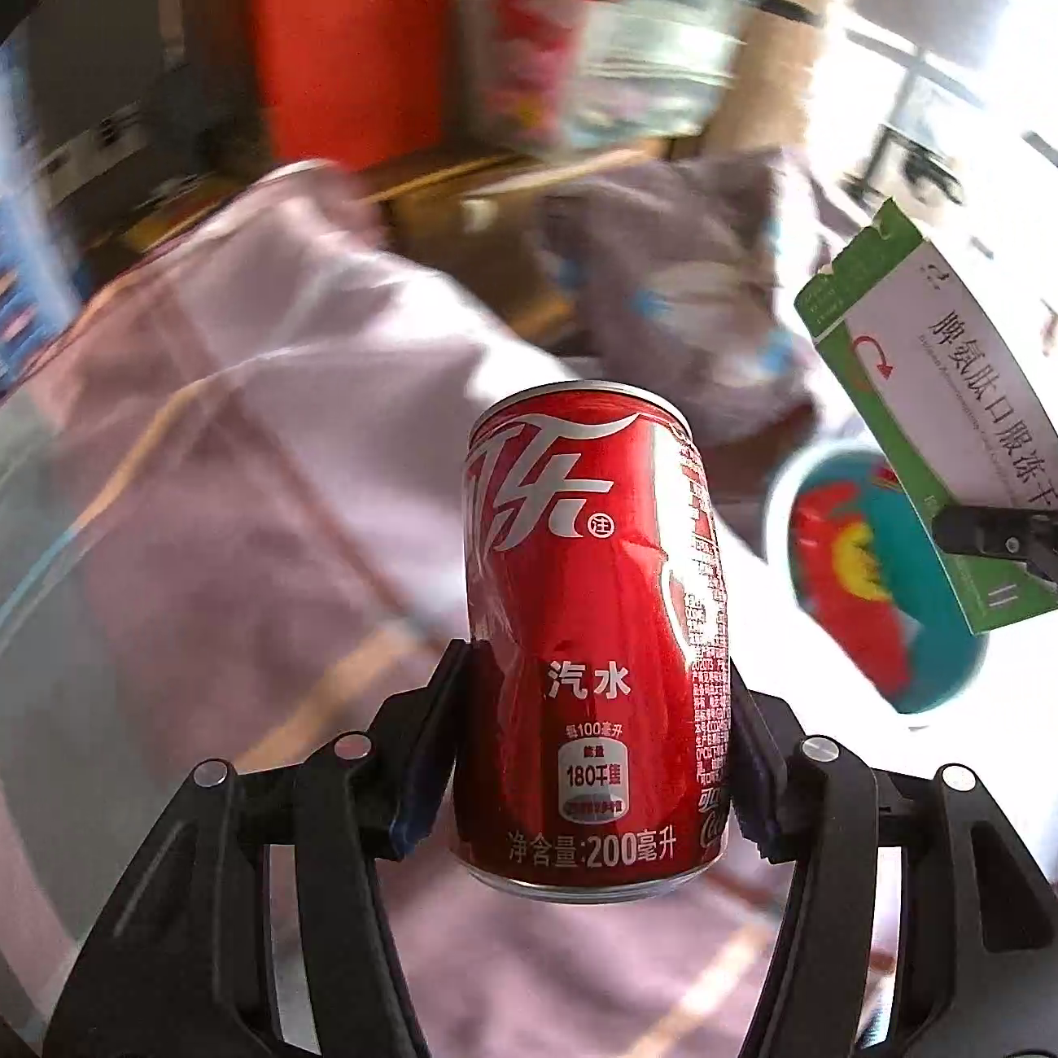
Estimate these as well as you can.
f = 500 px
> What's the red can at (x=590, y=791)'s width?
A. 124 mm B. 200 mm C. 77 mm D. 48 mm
D
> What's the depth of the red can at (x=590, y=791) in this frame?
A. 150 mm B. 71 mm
B
